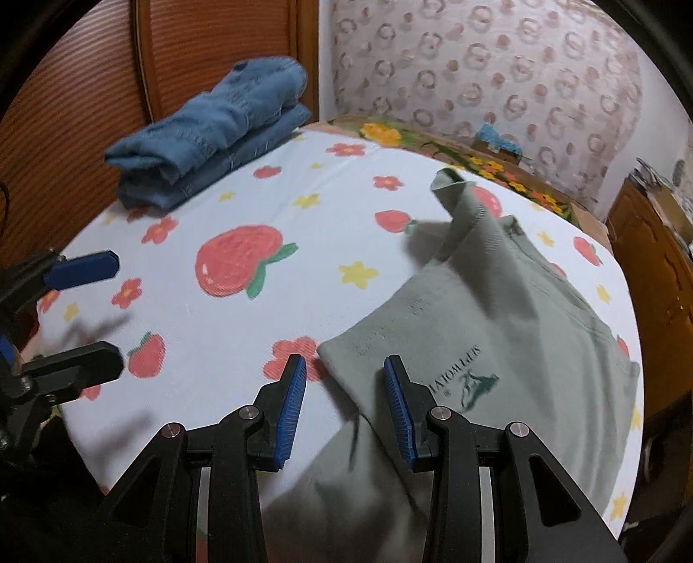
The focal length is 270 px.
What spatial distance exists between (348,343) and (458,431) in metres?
0.098

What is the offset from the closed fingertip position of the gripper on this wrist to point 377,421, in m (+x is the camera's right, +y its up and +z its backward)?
(0.018, -0.030, -0.005)

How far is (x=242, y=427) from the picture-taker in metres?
0.070

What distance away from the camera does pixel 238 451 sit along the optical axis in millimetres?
61

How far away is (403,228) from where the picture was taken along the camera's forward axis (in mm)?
253

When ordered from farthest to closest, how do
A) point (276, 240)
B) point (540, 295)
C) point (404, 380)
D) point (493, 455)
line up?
1. point (276, 240)
2. point (540, 295)
3. point (404, 380)
4. point (493, 455)

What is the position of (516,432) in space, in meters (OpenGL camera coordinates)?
(0.054, -0.042, -0.064)

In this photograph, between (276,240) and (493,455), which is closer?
(493,455)

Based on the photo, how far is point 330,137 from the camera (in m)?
0.402

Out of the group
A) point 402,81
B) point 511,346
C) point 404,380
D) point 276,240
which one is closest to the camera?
point 404,380

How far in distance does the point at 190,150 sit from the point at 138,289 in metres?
0.164

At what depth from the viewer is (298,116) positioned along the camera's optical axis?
1.180 feet

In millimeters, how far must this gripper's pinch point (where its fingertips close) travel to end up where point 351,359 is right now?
25

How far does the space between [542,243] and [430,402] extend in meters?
0.271

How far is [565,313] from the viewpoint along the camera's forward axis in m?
0.169

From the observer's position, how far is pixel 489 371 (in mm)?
148

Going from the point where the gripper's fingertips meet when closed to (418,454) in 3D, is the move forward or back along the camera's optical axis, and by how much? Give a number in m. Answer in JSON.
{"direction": "back", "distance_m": 0.065}

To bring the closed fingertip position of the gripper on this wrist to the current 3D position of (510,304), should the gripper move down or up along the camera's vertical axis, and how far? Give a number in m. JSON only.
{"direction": "up", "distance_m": 0.031}

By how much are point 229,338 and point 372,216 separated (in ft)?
0.579

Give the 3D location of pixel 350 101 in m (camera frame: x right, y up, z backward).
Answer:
(0.070, 1.597, -1.802)

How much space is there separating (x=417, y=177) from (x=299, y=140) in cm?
21.4

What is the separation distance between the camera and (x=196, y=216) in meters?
0.265

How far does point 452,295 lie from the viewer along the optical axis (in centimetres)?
18.0

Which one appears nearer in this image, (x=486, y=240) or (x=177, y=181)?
(x=486, y=240)

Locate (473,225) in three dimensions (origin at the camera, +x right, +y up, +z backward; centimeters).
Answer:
(9.9, 5.4, -18.3)

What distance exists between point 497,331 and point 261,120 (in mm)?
358
